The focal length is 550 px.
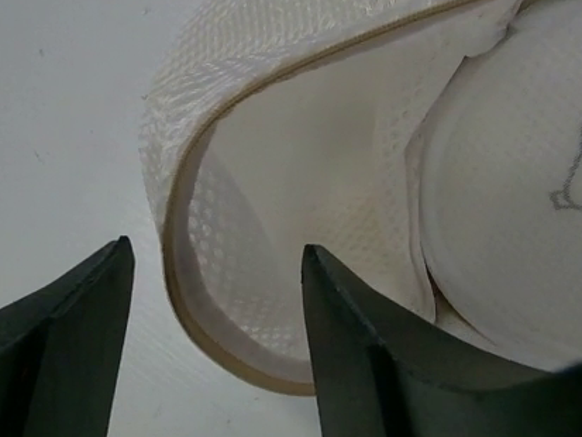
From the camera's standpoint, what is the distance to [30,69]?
28.5 cm

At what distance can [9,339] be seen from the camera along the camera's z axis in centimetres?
8.0

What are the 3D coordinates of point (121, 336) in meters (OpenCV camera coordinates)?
(-0.042, 0.029, 0.136)

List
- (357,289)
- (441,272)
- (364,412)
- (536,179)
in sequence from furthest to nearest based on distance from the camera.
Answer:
(441,272), (536,179), (357,289), (364,412)

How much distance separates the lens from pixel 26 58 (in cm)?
28.5

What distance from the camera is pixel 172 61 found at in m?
0.26

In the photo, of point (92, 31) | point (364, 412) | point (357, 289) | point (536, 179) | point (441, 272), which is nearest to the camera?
point (364, 412)

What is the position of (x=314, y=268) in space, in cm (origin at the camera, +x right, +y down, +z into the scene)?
(0.5, 1.1, 12.7)

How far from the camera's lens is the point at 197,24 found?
0.26 m

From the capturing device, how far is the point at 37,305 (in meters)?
0.10

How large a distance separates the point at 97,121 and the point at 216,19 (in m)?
0.08

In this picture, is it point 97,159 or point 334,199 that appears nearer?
point 334,199

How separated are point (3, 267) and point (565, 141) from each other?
0.938 ft

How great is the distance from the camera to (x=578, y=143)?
204 mm

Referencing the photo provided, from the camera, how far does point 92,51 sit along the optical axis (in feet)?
0.91

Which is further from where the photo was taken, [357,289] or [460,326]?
[460,326]

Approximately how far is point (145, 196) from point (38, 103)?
0.08 metres

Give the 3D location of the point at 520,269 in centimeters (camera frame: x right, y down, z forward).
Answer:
(9.0, 2.0, 22.9)

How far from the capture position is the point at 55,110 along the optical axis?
28.4 centimetres

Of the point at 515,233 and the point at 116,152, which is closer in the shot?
the point at 515,233

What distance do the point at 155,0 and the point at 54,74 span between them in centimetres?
7.0

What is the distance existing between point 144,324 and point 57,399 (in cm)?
20.4

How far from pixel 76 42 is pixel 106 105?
3.8 cm
